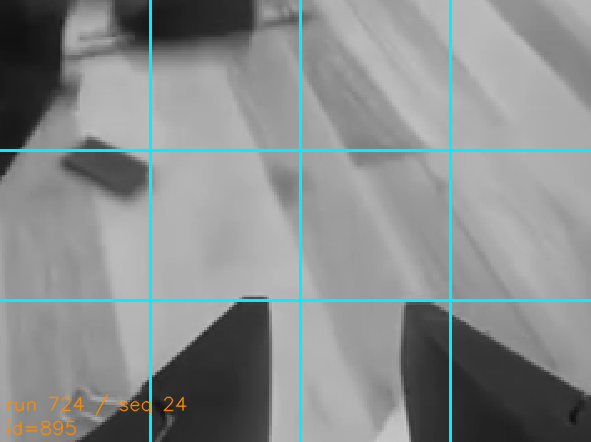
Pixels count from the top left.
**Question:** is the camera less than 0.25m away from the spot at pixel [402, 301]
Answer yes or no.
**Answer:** no

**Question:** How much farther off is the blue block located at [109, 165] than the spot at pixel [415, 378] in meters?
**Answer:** 0.284m

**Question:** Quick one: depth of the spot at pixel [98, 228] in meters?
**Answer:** 0.360m

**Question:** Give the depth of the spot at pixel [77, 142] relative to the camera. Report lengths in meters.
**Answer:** 0.401m

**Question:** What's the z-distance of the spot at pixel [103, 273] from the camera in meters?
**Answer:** 0.342m

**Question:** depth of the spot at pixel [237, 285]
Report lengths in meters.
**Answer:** 0.335m

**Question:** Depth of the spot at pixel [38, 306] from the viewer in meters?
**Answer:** 0.331m

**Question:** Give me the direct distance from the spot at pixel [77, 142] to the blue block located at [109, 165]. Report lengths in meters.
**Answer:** 0.033m

